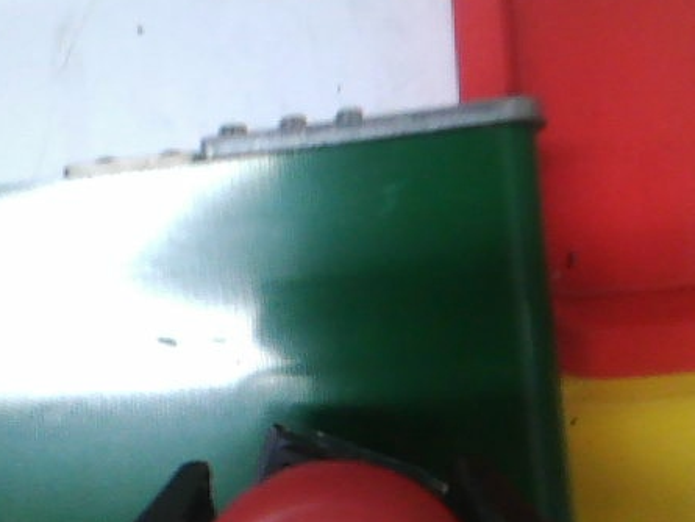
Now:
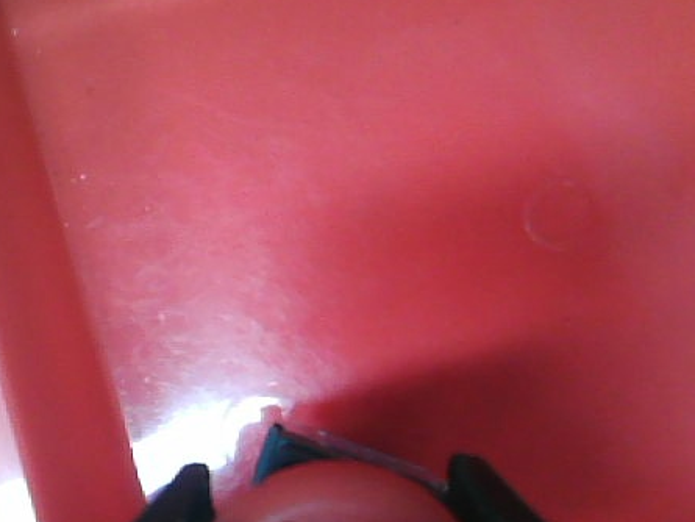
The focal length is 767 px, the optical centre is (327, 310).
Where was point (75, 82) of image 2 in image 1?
out of view
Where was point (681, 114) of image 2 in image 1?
out of view
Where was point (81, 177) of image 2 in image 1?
out of view
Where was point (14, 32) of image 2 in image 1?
out of view
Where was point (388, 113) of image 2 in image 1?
out of view
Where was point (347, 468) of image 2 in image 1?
on the gripper
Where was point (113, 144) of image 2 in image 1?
out of view
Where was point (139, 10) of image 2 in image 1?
out of view
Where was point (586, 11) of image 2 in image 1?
out of view
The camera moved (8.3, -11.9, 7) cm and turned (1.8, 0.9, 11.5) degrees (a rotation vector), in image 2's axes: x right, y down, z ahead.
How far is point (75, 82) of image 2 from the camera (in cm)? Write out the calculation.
Match in image 1: out of view, so can't triangulate
Depth ~ 19.1 cm
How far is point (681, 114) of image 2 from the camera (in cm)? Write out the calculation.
Match in image 1: out of view, so can't triangulate
Depth ~ 18.9 cm
